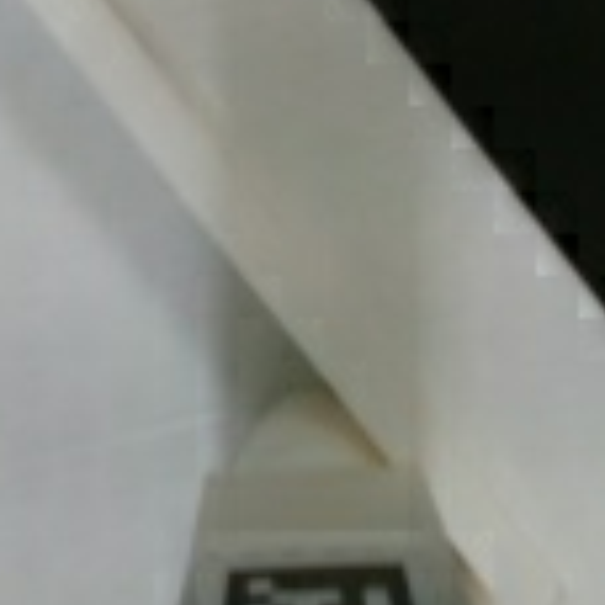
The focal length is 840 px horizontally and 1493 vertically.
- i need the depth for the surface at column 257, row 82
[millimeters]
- 113 mm
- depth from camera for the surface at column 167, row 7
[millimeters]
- 113 mm
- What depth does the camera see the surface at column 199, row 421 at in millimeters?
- 142 mm
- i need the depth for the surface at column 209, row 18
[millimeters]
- 113 mm
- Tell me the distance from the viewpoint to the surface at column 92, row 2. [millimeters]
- 112 mm
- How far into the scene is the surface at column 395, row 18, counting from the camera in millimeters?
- 138 mm
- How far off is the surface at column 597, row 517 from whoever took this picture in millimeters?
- 117 mm
